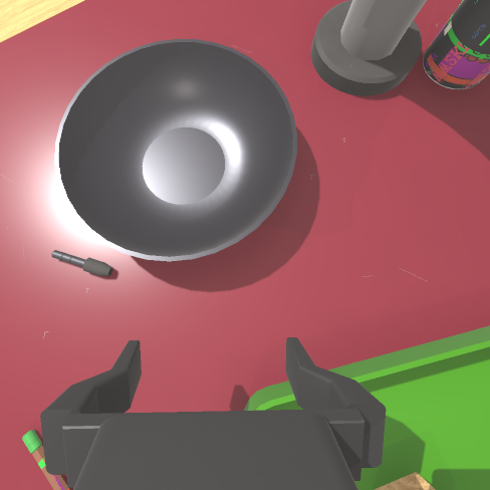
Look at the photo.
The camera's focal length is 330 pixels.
Are my fingertips within 0.1 m of the bowl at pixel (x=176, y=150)? -> No.
Are my fingertips within 0.06 m of the plug? -> No.
Are my fingertips within 0.5 m of the spot at pixel (x=21, y=56)? -> Yes.
